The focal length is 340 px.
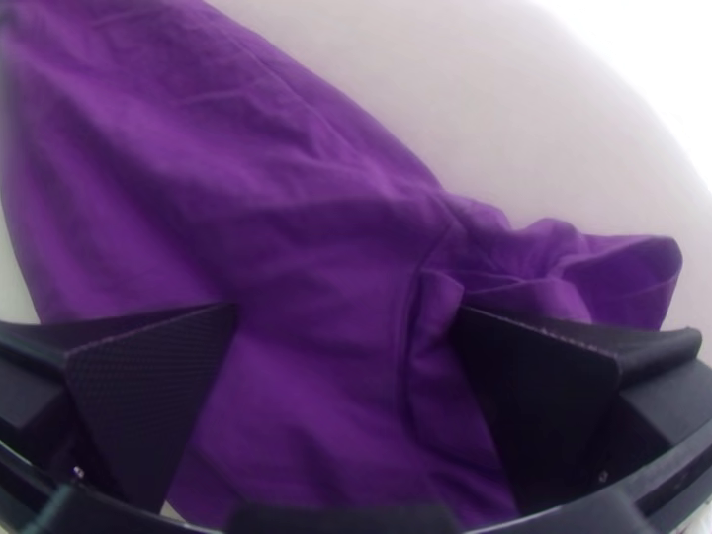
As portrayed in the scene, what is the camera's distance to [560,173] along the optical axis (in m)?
0.119

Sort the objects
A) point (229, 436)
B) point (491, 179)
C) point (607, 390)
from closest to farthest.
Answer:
point (607, 390), point (229, 436), point (491, 179)

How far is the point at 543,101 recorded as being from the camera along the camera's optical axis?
0.121m

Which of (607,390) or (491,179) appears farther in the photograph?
(491,179)

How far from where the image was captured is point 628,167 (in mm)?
122

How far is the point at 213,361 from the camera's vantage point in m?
0.088

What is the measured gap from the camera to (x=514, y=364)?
0.070 meters

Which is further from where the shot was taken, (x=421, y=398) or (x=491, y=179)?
(x=491, y=179)

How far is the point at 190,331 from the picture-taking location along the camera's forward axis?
0.245 feet

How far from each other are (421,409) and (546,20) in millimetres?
195

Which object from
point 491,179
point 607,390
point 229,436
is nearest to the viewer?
point 607,390

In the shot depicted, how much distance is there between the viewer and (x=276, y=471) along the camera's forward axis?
8.8 centimetres

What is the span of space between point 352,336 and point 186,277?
5.3 cm

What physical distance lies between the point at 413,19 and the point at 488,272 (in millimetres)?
113

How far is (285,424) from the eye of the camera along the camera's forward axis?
0.089m

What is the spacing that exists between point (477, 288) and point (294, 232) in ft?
0.184

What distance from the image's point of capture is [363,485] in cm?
8.7

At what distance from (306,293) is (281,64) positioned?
0.074 m

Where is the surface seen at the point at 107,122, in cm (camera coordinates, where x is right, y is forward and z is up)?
(-8.8, 8.8, 4.8)

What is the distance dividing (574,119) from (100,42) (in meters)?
0.217

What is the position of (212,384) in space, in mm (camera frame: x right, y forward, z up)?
(-42, 90, -36)

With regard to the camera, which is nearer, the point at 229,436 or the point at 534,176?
the point at 229,436

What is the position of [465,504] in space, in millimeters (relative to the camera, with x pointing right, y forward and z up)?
(35, 86, -78)
